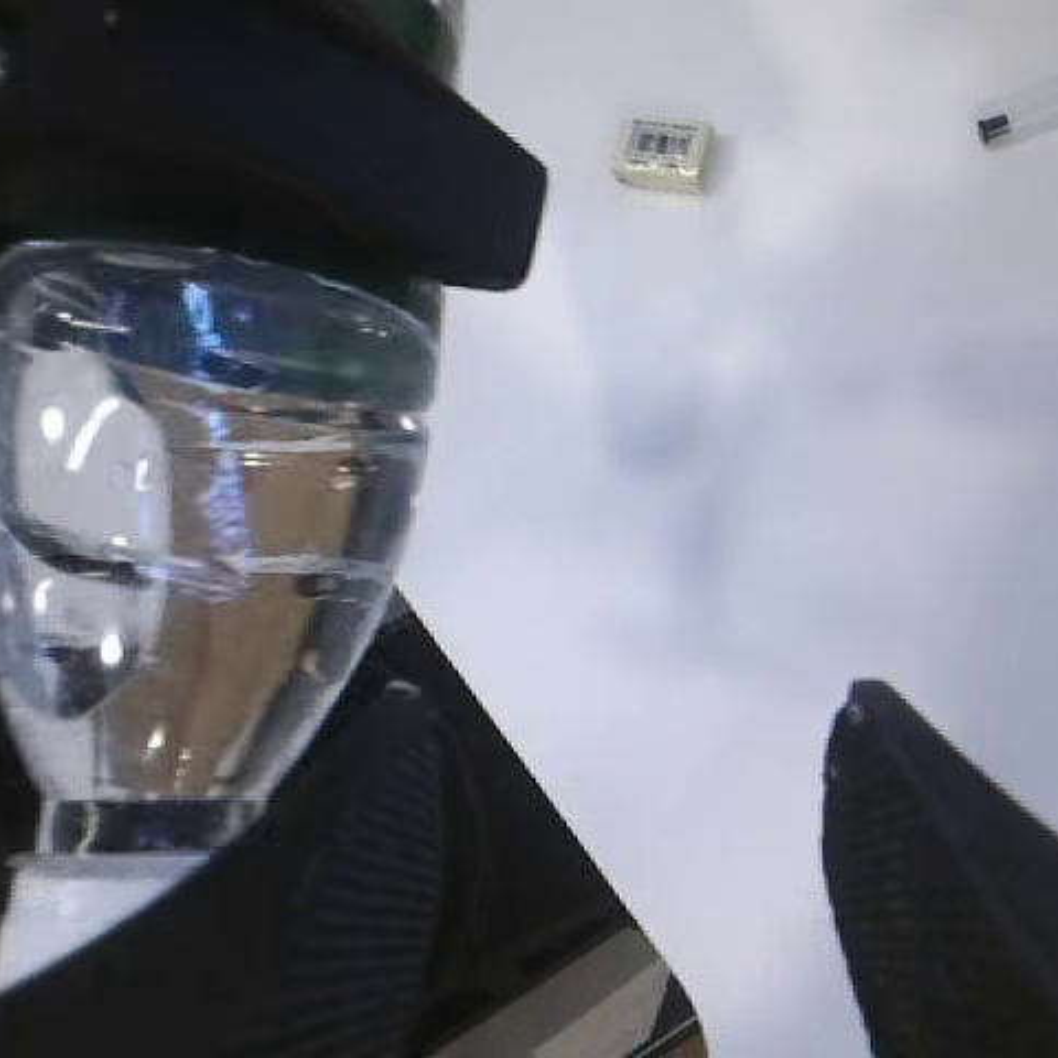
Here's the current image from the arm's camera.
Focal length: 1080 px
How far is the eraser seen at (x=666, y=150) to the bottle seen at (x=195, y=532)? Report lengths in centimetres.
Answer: About 28.6 centimeters.
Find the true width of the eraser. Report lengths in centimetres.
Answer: About 2.5 centimeters.
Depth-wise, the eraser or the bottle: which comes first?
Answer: The bottle.
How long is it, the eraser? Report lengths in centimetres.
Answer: About 3.5 centimeters.
